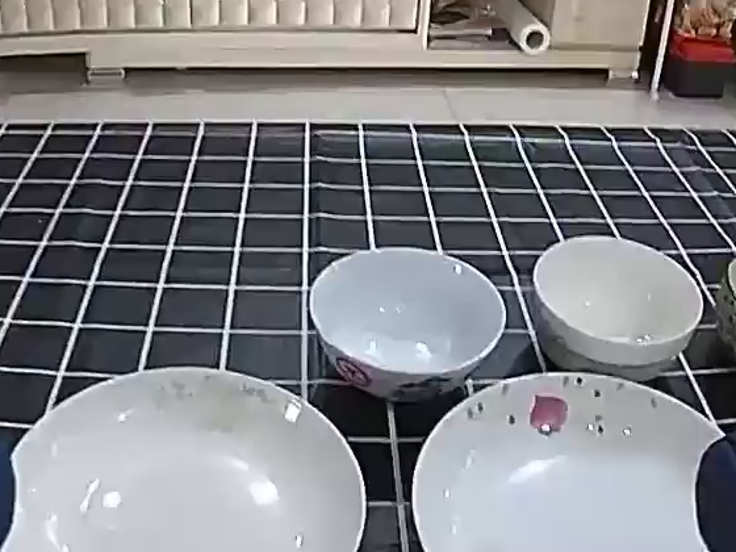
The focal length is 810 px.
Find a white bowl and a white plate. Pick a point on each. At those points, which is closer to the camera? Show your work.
White bowl: at (406, 325), depth ≈ 47.8 cm
White plate: at (188, 509), depth ≈ 37.0 cm
Compare the depths: 37.0 < 47.8
Closer to the camera: white plate
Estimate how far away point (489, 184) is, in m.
0.67
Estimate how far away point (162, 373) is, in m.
0.42
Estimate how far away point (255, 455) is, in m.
0.40
